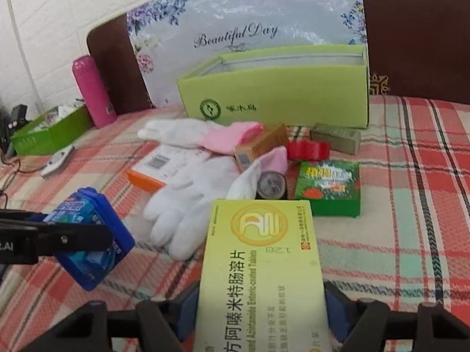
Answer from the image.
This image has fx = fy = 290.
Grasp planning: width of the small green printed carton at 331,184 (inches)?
2.3 inches
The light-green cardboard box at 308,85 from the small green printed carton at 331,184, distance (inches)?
6.3 inches
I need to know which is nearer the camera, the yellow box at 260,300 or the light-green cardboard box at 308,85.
The yellow box
